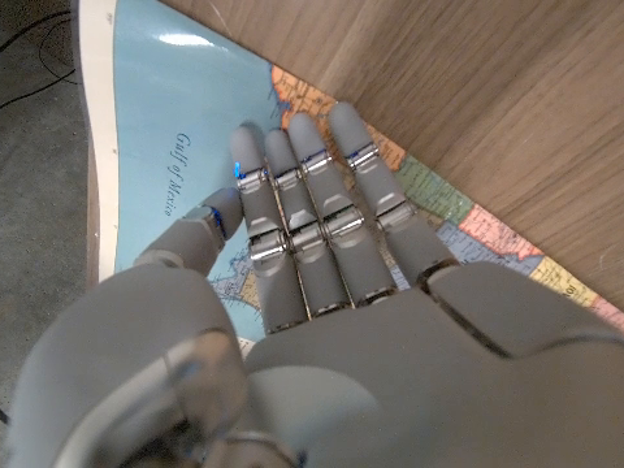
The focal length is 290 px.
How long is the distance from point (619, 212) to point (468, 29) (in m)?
0.113

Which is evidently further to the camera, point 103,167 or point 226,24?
point 103,167

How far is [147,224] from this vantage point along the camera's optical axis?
7.41 inches

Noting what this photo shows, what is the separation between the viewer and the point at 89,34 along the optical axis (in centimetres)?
12.6

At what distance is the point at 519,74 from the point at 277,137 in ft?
0.326

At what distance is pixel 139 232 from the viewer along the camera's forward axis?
193mm

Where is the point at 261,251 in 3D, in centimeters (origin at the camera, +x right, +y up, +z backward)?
(-1.9, -0.6, -10.4)

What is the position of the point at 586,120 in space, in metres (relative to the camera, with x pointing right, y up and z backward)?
(0.112, 0.043, -0.130)

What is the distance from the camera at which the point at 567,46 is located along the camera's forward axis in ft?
0.382

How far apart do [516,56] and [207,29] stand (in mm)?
124

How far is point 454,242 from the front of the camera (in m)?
0.171

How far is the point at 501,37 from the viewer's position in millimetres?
116

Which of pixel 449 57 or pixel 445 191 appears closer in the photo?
pixel 449 57

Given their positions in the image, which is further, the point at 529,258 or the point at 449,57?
the point at 529,258

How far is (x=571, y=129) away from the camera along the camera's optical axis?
0.133 metres

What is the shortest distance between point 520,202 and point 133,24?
197 millimetres

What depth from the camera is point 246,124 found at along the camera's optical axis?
14.2 cm

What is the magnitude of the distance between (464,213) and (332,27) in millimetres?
107

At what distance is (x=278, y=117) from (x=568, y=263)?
17.5cm

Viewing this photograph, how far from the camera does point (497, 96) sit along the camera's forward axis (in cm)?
12.8

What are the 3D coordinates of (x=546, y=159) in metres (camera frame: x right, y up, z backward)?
(0.105, 0.031, -0.141)
